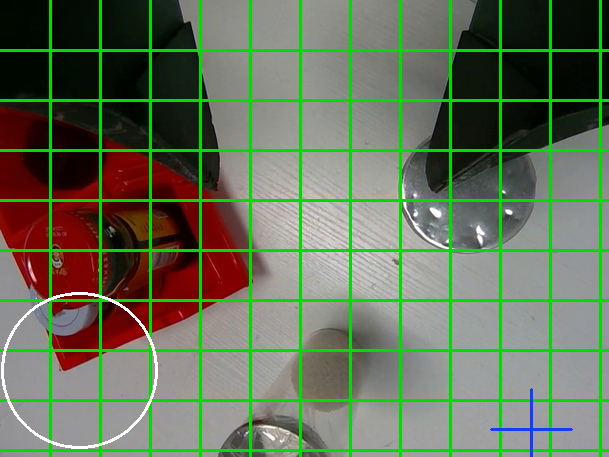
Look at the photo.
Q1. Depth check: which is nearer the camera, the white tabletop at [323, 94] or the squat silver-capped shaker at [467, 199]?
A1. The squat silver-capped shaker.

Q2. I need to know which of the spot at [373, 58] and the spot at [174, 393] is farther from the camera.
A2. The spot at [174, 393].

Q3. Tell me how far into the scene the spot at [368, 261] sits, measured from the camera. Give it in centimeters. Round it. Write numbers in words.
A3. Thirty-three centimetres.

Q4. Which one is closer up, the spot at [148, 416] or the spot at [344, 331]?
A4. The spot at [344, 331].

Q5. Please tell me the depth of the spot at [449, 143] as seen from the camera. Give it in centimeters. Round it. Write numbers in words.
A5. Thirteen centimetres.

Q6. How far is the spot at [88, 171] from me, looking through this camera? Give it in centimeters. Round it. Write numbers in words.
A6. Thirty-eight centimetres.

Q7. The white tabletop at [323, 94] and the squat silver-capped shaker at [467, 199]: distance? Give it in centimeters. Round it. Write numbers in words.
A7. Twenty centimetres.

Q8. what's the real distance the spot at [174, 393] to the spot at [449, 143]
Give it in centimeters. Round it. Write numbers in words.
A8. Thirty-nine centimetres.

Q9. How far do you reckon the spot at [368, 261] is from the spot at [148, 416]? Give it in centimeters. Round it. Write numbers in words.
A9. Thirty centimetres.

